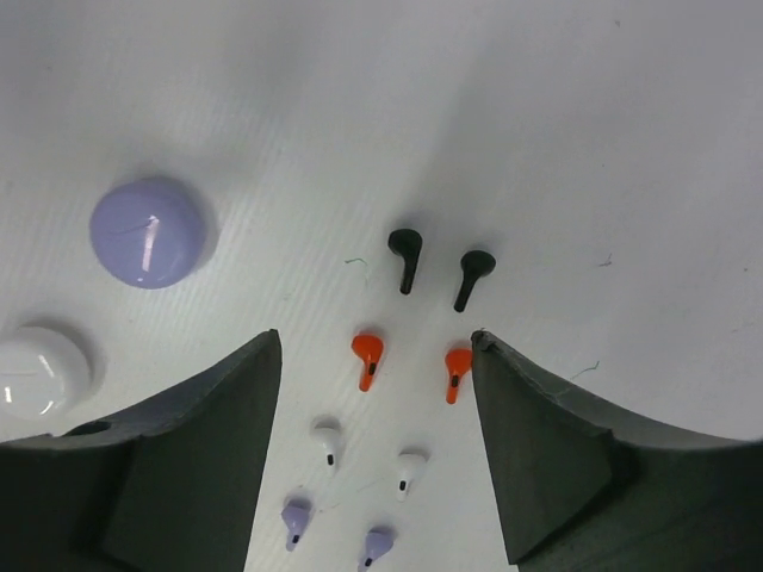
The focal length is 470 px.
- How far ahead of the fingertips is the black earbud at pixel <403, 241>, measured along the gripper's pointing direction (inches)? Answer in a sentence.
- Projected onto the approach axis, the distance from the fingertips to the black earbud at pixel <403, 241> comes to 2.9 inches.
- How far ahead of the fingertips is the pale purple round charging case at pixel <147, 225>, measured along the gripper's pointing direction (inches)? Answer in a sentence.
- Projected onto the approach axis, the distance from the fingertips to the pale purple round charging case at pixel <147, 225> comes to 2.7 inches.
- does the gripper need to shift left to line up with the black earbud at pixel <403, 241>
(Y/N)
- N
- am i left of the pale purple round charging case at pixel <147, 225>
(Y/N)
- N
